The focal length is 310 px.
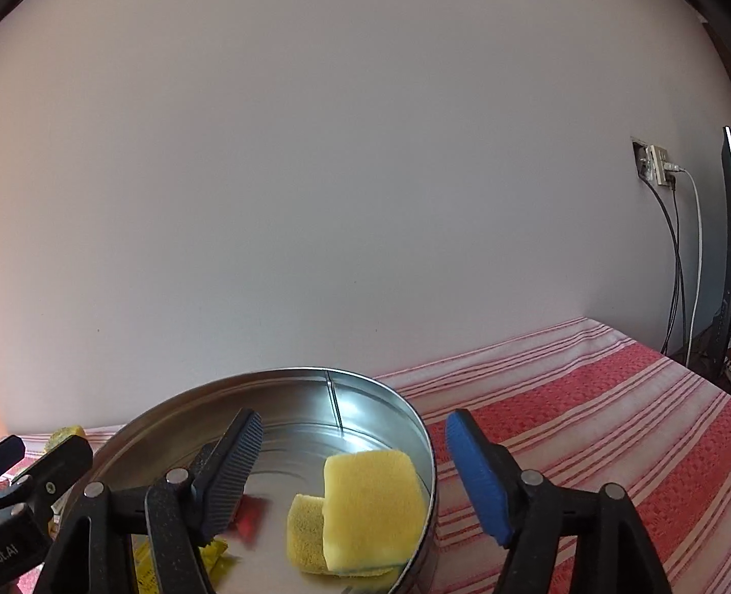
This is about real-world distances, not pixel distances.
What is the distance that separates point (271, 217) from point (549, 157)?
36.6 centimetres

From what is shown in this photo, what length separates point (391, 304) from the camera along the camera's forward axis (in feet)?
1.146

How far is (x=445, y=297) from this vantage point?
36.0 cm

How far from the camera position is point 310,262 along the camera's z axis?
32.3 cm

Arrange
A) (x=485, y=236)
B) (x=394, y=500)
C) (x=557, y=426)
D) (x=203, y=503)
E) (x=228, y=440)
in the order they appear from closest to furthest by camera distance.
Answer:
(x=203, y=503) → (x=228, y=440) → (x=394, y=500) → (x=557, y=426) → (x=485, y=236)

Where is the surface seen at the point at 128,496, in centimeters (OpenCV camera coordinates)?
(-6.4, 5.2, 5.3)

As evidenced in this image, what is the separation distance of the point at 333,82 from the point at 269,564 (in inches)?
16.74

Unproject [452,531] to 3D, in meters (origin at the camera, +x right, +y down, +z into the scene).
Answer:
(0.056, 0.142, 0.148)

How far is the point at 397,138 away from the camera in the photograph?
310 mm

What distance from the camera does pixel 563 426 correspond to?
0.698ft

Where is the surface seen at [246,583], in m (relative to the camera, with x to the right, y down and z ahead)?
(-0.070, 0.169, 0.118)

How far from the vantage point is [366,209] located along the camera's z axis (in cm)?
32.1

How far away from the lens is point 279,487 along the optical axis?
0.669 ft

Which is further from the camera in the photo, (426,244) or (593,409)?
(426,244)

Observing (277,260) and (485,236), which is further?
(485,236)

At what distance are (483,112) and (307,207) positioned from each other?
0.802ft

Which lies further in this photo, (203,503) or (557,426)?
(557,426)

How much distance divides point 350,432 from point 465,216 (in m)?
0.262

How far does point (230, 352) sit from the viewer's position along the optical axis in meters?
0.327

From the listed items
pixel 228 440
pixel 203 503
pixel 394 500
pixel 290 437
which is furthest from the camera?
pixel 290 437

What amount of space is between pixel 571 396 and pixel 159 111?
525 millimetres

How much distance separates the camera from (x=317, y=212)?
1.026 feet

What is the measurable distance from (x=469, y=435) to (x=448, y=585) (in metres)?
0.113
